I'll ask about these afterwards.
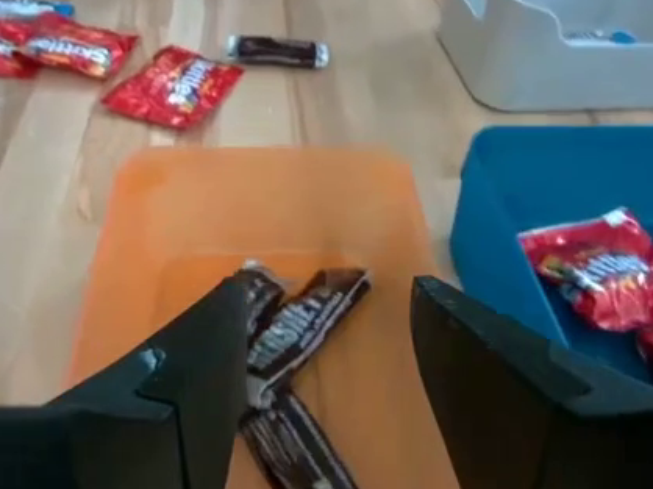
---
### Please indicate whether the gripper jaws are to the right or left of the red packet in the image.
Right

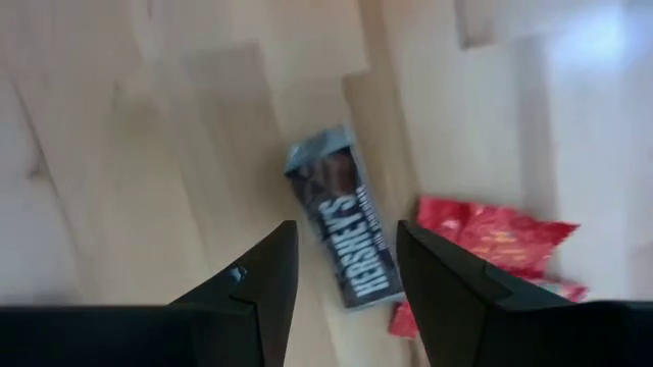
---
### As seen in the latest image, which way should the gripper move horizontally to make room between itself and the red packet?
Left

